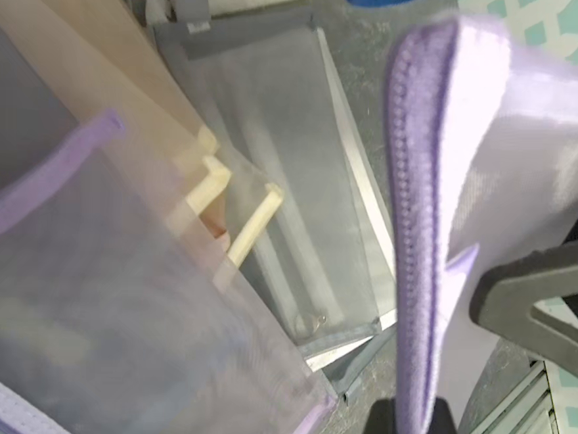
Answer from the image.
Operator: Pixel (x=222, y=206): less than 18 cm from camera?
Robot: no
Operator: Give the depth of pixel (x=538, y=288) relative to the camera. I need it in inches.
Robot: 4.1
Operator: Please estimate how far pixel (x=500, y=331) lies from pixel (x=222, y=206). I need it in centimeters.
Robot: 19.2
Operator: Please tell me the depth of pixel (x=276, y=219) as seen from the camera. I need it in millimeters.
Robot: 330
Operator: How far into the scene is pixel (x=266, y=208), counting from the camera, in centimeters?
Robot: 31.5
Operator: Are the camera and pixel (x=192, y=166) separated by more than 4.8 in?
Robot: yes
